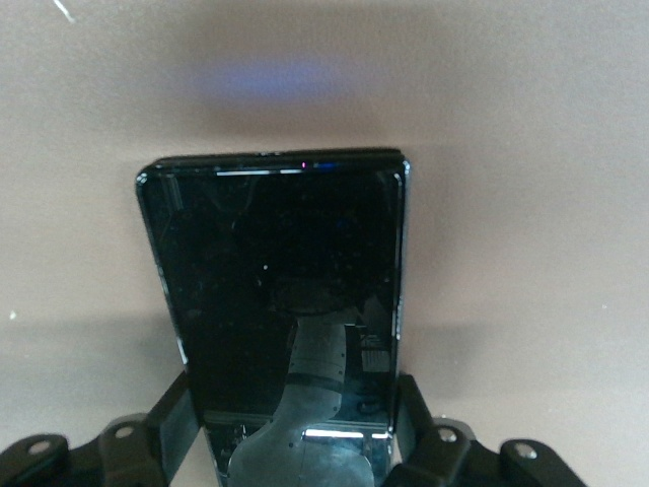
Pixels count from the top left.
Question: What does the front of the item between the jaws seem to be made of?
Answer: It seems to be made of smooth, glossy glass.

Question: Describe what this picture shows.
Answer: A dark, shiny phone sits between two black gripper jaws in front of a plain pale surface, with a reflection visible on its screen.

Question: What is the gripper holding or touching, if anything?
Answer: It seems to be holding a black phone between its jaws.

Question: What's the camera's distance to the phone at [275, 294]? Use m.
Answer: Looks like 0.117 meters.

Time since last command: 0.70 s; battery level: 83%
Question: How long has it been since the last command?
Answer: It has been 0.70 s since the last command.

